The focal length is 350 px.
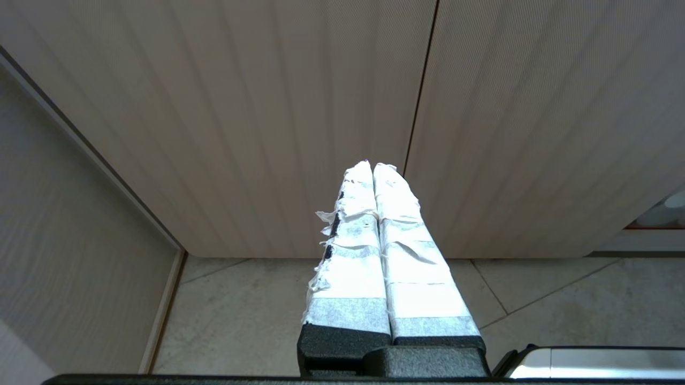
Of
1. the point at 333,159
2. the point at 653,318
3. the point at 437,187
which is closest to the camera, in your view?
the point at 333,159

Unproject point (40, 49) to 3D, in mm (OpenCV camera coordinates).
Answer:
(-299, -144, 338)

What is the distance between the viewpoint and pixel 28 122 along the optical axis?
1.370ft

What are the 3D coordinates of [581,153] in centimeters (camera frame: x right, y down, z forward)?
(31.2, -5.7, 45.6)

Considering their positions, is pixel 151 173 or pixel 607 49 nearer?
pixel 607 49

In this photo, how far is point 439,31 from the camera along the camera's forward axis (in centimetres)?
31.6

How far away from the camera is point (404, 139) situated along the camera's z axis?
43.6 cm

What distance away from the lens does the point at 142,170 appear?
494mm

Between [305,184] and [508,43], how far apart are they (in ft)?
1.026

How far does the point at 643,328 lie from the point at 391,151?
68.0 centimetres

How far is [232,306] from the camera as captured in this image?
2.420 feet

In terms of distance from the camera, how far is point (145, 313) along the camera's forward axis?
0.656 metres

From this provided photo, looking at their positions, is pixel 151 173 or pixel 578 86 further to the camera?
pixel 151 173

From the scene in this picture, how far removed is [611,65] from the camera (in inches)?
13.55

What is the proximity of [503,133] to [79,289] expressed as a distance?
0.620 m

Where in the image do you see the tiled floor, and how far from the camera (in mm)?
(257,316), 725 mm

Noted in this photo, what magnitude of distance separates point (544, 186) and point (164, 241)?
0.714 meters

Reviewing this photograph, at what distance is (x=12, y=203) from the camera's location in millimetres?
399
